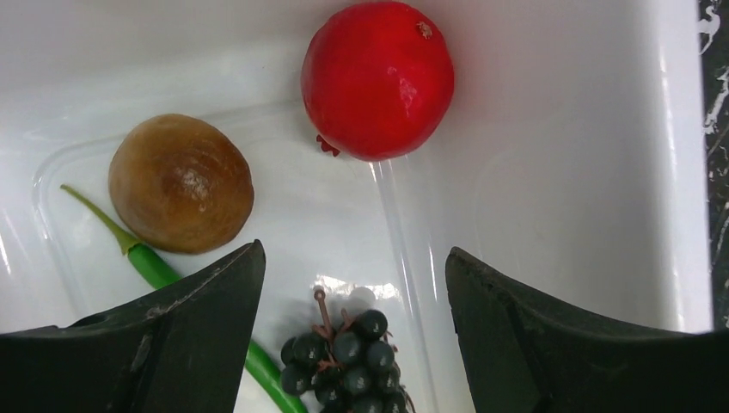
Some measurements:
[INFO] the brown round fruit distance from lens: 0.185 m
[INFO] the green chili seen at [156, 271] forward offset from fingertips along the approach axis: 0.025 m
[INFO] the green chili seen at [156, 271] lateral position vs fingertips: left by 0.112 m
